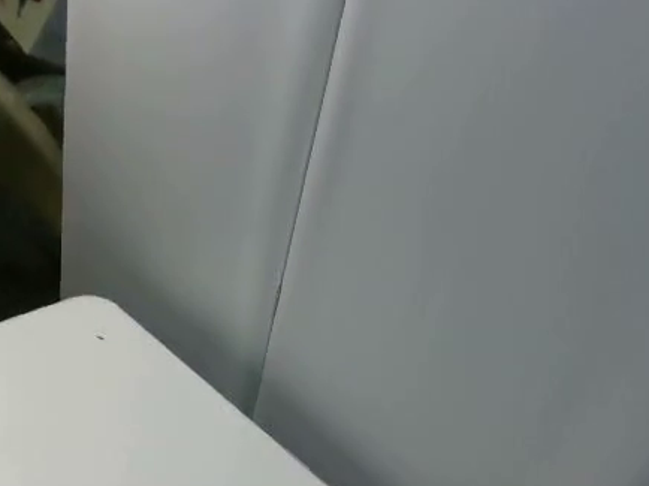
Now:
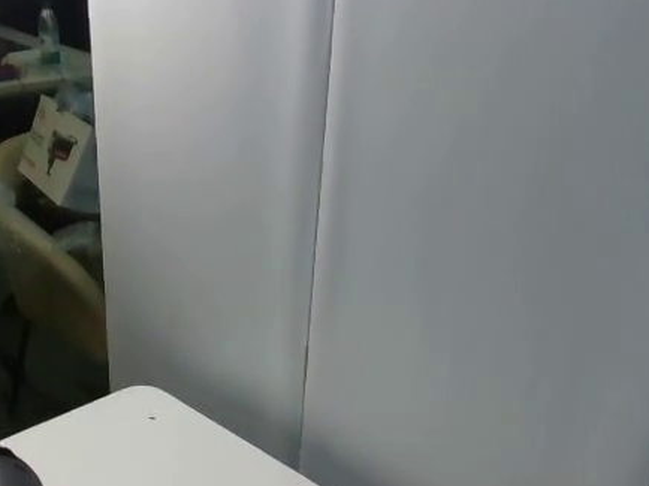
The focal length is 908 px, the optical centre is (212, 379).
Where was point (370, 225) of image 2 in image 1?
[371, 166]
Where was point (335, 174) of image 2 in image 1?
[339, 99]
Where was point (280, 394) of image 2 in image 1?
[244, 329]
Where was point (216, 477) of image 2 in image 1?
[163, 417]
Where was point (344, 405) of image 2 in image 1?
[312, 356]
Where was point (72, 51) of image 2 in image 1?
out of view
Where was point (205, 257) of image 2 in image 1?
[179, 164]
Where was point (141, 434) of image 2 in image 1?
[87, 355]
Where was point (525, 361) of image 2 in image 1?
[522, 352]
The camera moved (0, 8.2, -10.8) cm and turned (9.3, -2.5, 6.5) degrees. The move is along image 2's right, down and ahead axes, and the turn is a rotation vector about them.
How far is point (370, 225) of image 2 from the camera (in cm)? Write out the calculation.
In image 1: (371, 166)
Lens distortion: small
With the camera's turn undone = (371, 166) rotated by (-9.3, 2.5, -6.5) degrees = (391, 297)
Disparity in y = 297 - 225 = 72 px
Pixels from centre = 297 - 379 = -82 px
Depth = (focal length × move down - pixels from centre × move ahead) / disparity = (908 × 8.2 - (-82) × (-10.8)) / 72 = (7445.6 - 885.6) / 72 = 6560 / 72 = 91.1 cm
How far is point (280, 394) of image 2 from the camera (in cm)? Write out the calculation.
In image 1: (244, 329)
Lens distortion: small
With the camera's turn undone = (244, 329) rotated by (-9.3, 2.5, -6.5) degrees = (286, 471)
Disparity in y = 471 - 394 = 77 px
Pixels from centre = 471 - 379 = 92 px
Depth = (focal length × move down - pixels from centre × move ahead) / disparity = (908 × 8.2 - 92 × (-10.8)) / 77 = (7445.6 - (-993.6)) / 77 = 8439.2 / 77 = 109.6 cm
